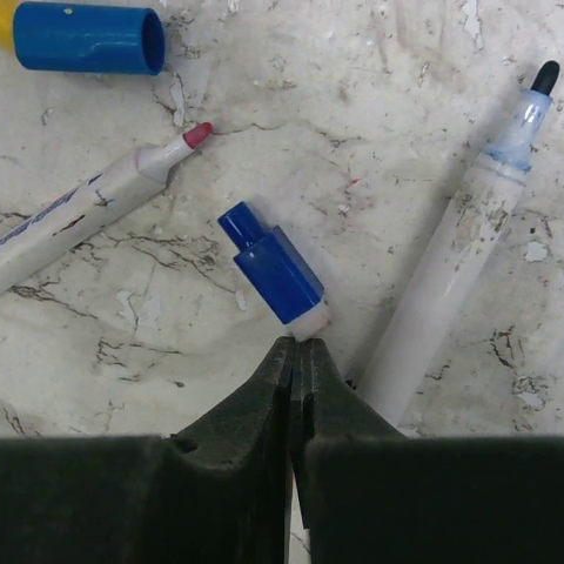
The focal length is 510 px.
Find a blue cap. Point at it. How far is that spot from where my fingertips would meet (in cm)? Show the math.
Where the fingertips would meet: at (299, 348), depth ≈ 14.9 cm
Blue cap: at (75, 38), depth ≈ 11.5 cm
Forward = object depth - fingertip depth = 11.5 - 14.9 = -3.4 cm
Right of the fingertips ≈ -5.0 cm
Down from the fingertips ≈ -7.5 cm
Total distance = sqrt(forward^2 + right^2 + down^2) = sqrt((-3.4)^2 + (-5.0)^2 + (-7.5)^2) = 9.6 cm
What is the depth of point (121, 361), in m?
0.16
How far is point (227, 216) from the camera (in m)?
0.13
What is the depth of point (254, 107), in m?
0.13
